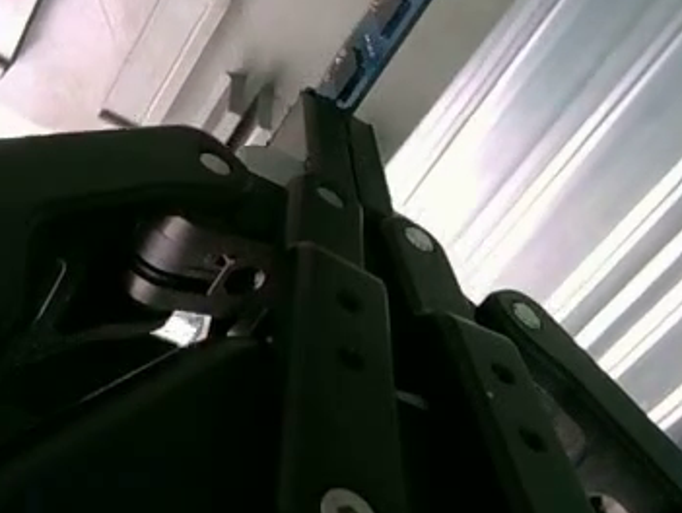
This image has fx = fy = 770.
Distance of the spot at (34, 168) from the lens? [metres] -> approximately 0.092 metres
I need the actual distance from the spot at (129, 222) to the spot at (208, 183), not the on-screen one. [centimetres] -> approximately 1.3 centimetres
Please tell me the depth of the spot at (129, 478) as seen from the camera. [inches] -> approximately 2.7 inches
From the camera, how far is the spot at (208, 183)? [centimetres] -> approximately 10.9 centimetres
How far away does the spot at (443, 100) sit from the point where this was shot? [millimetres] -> approximately 250 millimetres
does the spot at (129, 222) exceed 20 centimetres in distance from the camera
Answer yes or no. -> no
